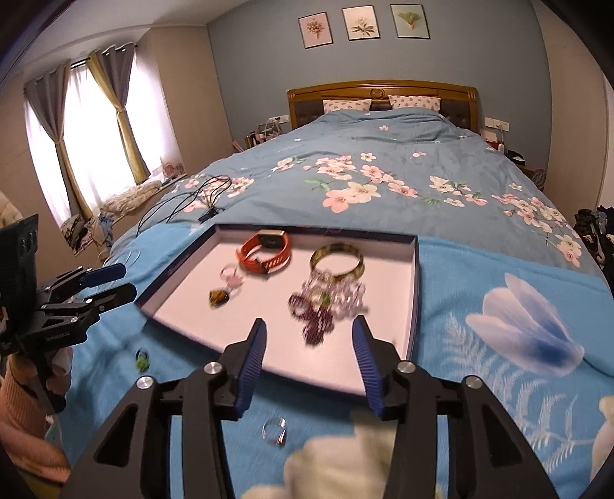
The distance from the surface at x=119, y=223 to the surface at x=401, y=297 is 2.28 m.
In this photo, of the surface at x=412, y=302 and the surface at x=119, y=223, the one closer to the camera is the surface at x=412, y=302.
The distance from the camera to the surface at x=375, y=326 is 0.20 m.
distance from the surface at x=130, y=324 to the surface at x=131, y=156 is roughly 2.50 m
